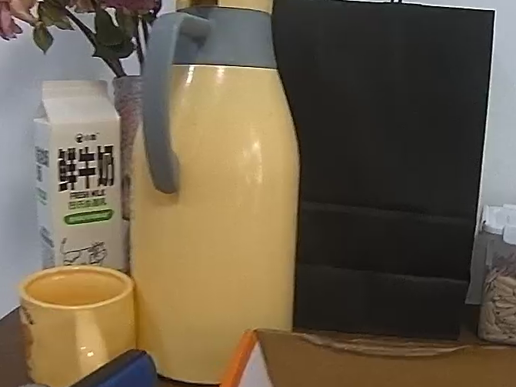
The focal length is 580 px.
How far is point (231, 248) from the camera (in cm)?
42.4
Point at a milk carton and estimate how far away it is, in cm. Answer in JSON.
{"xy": [79, 176], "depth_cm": 49.4}
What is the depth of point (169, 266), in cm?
42.1
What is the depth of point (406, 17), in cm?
52.0
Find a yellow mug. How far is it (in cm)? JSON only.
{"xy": [79, 326], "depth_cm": 36.8}
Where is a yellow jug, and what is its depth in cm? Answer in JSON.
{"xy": [218, 207], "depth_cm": 41.4}
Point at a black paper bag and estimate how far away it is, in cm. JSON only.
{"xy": [391, 168], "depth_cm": 54.6}
